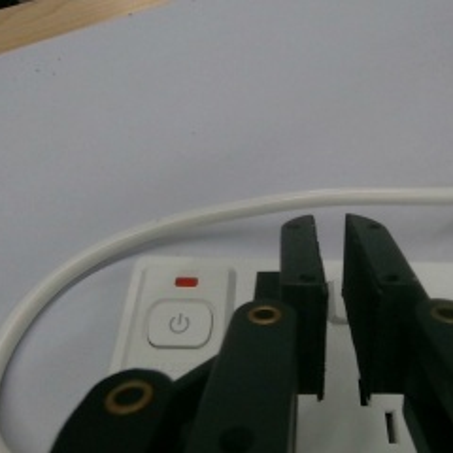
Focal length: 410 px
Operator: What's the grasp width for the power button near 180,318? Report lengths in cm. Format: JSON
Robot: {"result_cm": 1.8}
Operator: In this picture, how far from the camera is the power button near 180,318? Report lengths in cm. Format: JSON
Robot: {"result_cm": 11.8}
